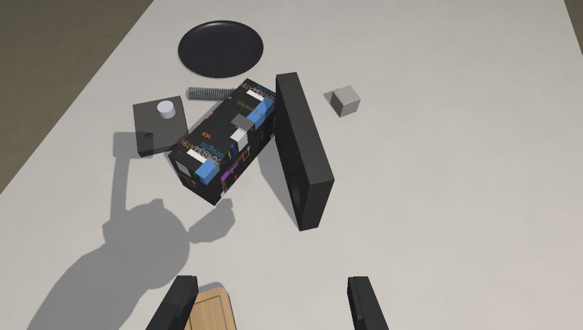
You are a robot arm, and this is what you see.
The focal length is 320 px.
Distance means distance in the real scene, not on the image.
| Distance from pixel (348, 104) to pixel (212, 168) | 9.2 in |
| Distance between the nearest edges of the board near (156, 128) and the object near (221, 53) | 2.1 in |
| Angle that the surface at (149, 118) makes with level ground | 0 degrees |
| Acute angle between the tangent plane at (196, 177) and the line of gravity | 1 degree |
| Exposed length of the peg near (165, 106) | 0.5 in |
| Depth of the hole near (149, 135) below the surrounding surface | 0.2 in |
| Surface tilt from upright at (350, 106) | 0 degrees |
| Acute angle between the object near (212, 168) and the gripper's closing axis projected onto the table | 58 degrees |
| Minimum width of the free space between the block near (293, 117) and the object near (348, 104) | 3.4 in |
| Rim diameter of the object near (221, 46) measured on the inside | 5.5 in |
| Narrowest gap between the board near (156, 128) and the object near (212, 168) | 1.3 in |
